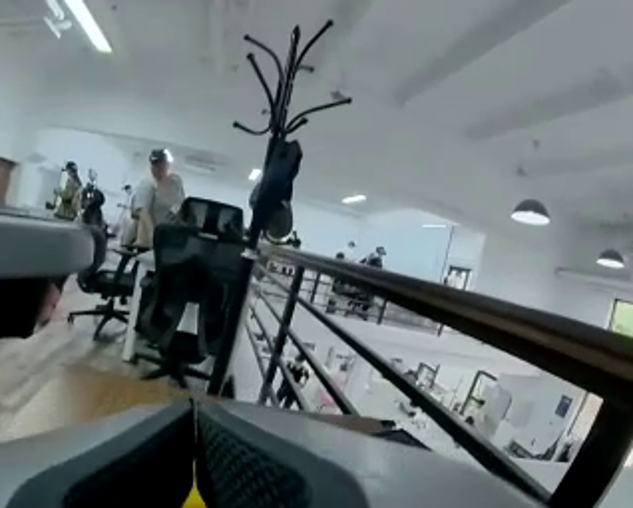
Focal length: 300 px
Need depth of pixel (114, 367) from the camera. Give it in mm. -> The depth is 1444 millimeters.
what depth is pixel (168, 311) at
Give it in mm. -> The depth is 1302 millimeters.
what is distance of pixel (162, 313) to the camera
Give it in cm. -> About 129.9 centimeters.
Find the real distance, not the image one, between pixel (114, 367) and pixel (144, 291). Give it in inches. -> About 21.9 inches, straight-line.
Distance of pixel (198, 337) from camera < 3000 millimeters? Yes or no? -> yes
